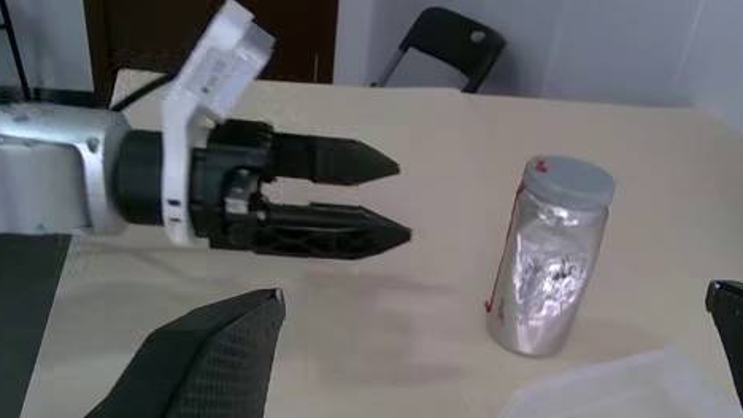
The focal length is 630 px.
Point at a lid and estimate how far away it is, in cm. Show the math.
Location: (567, 181)
Endpoints: (524, 170), (613, 195)
Apparent span = √((613 - 524)² + (195 - 170)²) = 92 px
True span ≈ 4.8 cm
Distance from the camera = focal length · true span / apparent span = 630 · 4.8 / 92 = 32.9 cm
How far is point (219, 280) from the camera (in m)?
0.363
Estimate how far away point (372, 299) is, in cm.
37.7
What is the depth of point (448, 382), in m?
0.330
